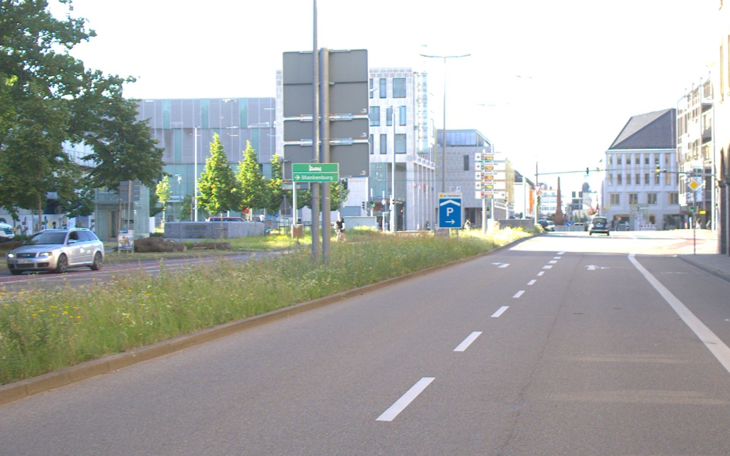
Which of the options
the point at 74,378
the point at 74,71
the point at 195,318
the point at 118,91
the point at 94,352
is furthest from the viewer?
the point at 74,71

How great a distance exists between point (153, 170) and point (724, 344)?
51628 mm

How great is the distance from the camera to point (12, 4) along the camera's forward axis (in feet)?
218

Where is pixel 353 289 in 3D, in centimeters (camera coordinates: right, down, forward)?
(-22, 113, 2688)

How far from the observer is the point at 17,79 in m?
61.8

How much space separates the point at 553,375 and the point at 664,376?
1.09m

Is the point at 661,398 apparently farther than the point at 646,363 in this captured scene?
No

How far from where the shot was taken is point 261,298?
68.4 feet

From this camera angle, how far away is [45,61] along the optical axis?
213 ft

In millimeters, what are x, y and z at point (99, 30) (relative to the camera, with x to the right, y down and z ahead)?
(-12656, -9335, 69492)

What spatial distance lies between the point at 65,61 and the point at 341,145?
34929 millimetres

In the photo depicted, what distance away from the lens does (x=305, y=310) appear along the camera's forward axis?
22106 millimetres

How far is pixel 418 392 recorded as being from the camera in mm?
12633

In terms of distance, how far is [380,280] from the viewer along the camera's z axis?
30.3 meters

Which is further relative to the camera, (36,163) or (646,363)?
(36,163)

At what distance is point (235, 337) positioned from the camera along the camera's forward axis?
17.5 m

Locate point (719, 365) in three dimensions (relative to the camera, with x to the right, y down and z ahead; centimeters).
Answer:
(379, 146, 1570)

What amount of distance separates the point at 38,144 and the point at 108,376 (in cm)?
4602

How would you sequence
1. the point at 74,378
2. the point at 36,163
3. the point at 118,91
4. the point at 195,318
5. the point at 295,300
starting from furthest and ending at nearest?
the point at 118,91, the point at 36,163, the point at 295,300, the point at 195,318, the point at 74,378

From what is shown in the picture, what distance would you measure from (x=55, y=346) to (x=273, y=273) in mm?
14449

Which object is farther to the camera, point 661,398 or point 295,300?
point 295,300

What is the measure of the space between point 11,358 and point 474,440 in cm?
421

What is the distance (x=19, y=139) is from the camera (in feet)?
196
